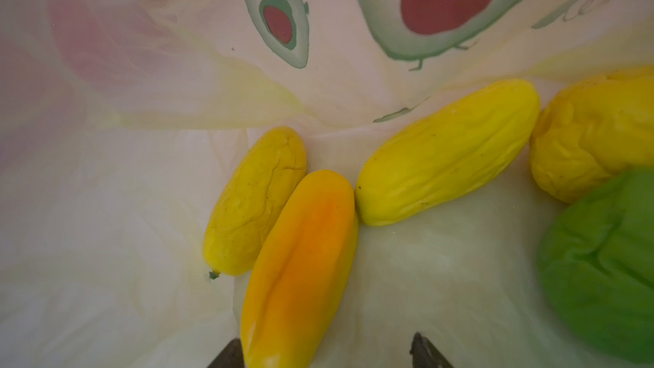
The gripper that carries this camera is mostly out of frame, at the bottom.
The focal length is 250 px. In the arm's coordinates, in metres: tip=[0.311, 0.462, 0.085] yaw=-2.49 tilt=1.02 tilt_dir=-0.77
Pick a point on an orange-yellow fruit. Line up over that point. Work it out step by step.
Orange-yellow fruit: at (299, 278)
Going straight down, the gripper lands at: (350, 358)
Gap right in the image ~ -0.019 m
Gap up in the image ~ 0.035 m
Image right, in the arm's axes = (cos(yaw), sin(yaw)) = (cos(-2.49), sin(-2.49)) = (-0.795, -0.606)
Image up, in the arm's axes = (-sin(yaw), cos(yaw)) = (0.606, -0.795)
Move = gap right * image right + gap up * image up = -0.019 * (-0.795, -0.606) + 0.035 * (0.606, -0.795) = (0.036, -0.016) m
New position = tip + move = (0.311, 0.462) + (0.036, -0.016) = (0.347, 0.446) m
Distance to move = sqrt(0.036**2 + (-0.016)**2) = 0.039 m
Lined up before moving (within 0.02 m)? 0.039 >= 0.02, so no
